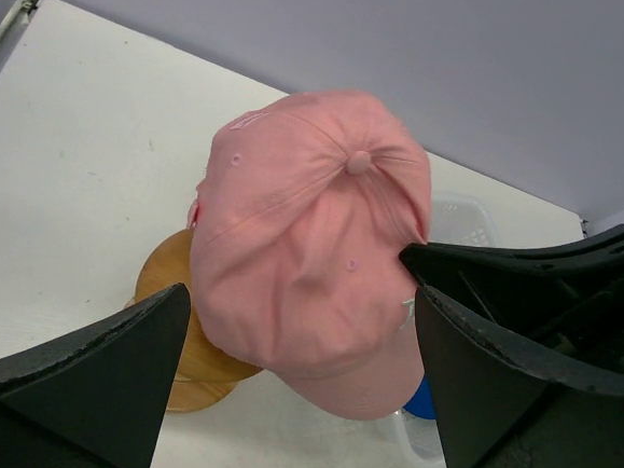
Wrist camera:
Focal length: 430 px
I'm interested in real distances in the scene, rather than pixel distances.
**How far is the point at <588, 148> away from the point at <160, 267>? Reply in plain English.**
From the point at <588, 148> to the point at <160, 267> it is 805 mm.

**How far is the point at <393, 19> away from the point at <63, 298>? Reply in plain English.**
From the point at <393, 19> to the point at <63, 298> it is 551 mm.

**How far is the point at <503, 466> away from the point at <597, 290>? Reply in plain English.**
From the point at <503, 466> to the point at <597, 290> it is 151 mm.

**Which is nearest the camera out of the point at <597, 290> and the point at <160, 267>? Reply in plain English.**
Out of the point at <597, 290> and the point at <160, 267>, closest to the camera is the point at <597, 290>.

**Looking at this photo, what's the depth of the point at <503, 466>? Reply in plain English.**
From where the picture was taken, the point at <503, 466> is about 77 mm away.

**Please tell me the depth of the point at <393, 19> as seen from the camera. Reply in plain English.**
The distance between the lens and the point at <393, 19> is 594 mm.

